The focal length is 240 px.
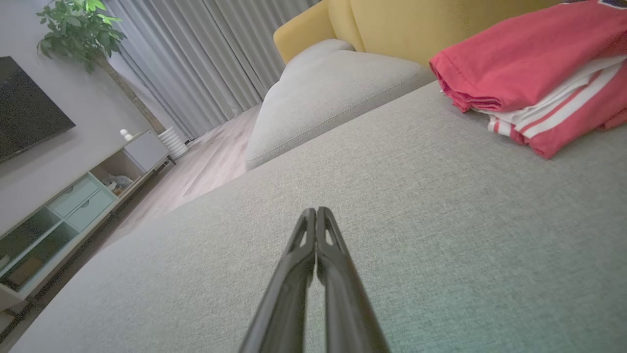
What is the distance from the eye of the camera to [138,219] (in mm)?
1891

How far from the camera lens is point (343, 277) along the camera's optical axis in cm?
6.8

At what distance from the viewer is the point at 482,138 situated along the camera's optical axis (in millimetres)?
217

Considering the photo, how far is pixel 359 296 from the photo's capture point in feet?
0.206

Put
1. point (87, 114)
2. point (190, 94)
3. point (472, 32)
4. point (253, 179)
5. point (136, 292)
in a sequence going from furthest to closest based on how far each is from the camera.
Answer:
point (190, 94) > point (87, 114) > point (472, 32) > point (253, 179) > point (136, 292)

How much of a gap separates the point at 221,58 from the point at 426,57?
3377 millimetres

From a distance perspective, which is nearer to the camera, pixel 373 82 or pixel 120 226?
pixel 373 82

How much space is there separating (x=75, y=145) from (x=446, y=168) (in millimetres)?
3083

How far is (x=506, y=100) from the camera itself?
190 millimetres

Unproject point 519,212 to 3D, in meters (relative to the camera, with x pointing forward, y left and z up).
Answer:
(0.153, -0.133, -0.010)

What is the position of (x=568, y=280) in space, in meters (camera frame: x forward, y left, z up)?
(0.118, -0.131, -0.044)

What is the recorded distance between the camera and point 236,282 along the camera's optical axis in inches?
8.64

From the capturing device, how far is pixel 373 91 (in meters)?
0.585

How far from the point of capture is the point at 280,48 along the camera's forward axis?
8.309 ft

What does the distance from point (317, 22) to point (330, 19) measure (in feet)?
0.520

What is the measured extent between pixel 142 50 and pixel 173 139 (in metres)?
1.317

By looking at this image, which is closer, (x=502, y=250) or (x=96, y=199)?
(x=502, y=250)

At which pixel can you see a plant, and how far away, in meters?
(81,29), 2.273 meters

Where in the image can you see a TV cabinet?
(73, 206)
